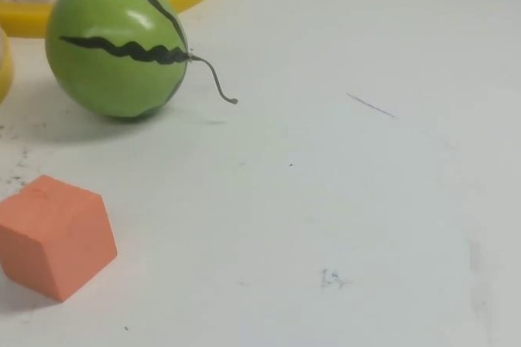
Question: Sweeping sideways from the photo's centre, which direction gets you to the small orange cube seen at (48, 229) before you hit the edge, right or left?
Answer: left

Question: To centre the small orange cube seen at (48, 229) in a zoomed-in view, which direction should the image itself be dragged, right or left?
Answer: right

